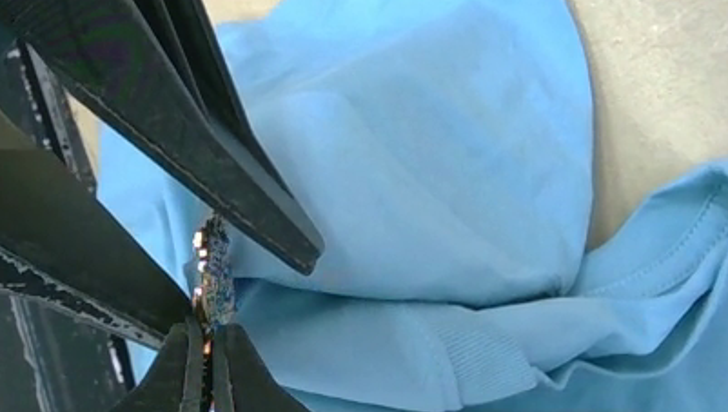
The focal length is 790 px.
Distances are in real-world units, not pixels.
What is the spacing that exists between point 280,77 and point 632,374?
0.177 m

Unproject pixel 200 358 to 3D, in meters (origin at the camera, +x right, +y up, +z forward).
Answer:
(-0.026, -0.024, 0.122)

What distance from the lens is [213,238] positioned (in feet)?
0.543

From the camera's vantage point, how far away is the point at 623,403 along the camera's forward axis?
289mm

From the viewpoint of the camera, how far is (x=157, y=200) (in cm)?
39.9

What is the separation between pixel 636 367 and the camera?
273mm

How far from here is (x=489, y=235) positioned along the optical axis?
0.289m

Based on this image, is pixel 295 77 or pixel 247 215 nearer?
pixel 247 215

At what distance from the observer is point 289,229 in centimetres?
15.0

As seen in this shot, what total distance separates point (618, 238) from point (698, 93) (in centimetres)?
5.5

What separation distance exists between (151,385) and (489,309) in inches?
7.09

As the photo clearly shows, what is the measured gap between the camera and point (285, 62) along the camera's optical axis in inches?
13.80

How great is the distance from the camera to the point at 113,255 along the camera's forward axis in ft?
0.492

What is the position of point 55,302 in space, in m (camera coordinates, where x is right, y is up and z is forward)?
(-0.057, -0.018, 0.139)

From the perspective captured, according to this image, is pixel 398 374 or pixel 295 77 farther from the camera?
pixel 295 77

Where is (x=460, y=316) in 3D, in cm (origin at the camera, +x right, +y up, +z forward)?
(2.9, -3.4, 26.2)

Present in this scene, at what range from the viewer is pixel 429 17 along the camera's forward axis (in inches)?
12.85

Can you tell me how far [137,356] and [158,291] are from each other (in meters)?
0.269

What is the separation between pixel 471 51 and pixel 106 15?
0.217 m

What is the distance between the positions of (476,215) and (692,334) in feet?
0.246

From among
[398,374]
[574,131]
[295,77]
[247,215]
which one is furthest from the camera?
[295,77]

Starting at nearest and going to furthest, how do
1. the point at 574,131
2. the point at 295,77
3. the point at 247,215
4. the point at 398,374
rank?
the point at 247,215 < the point at 398,374 < the point at 574,131 < the point at 295,77

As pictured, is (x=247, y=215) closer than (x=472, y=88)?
Yes
